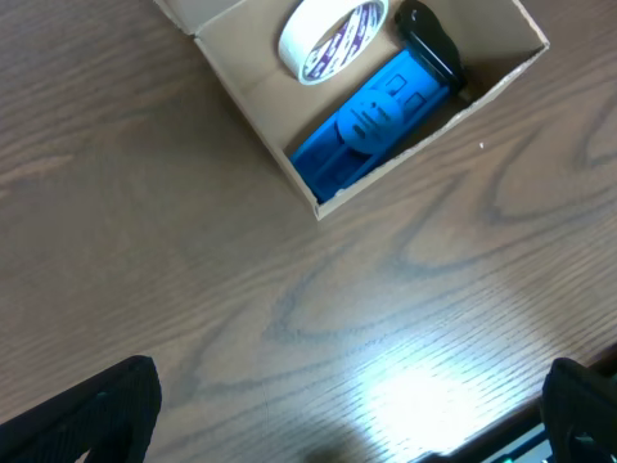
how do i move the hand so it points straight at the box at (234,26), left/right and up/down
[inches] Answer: 3.0 inches left; 2.9 inches up.
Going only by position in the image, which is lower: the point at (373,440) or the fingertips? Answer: The point at (373,440).
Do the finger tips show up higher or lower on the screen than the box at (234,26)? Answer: Lower.
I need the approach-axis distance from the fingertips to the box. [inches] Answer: 9.6 inches.
